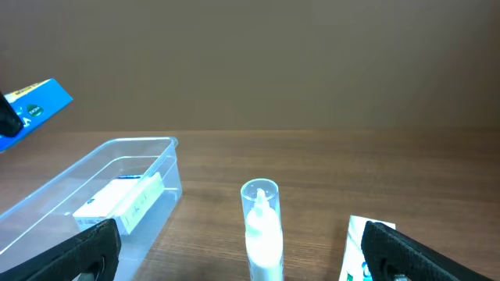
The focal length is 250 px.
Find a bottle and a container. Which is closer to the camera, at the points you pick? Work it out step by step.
Bottle: pixel (259, 190), depth ≈ 19.4 cm
Container: pixel (39, 225), depth ≈ 30.4 cm
Comparison: 19.4 < 30.4
Closer to the camera: bottle
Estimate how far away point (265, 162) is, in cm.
49.0
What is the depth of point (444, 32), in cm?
45.4
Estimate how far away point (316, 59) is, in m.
0.523
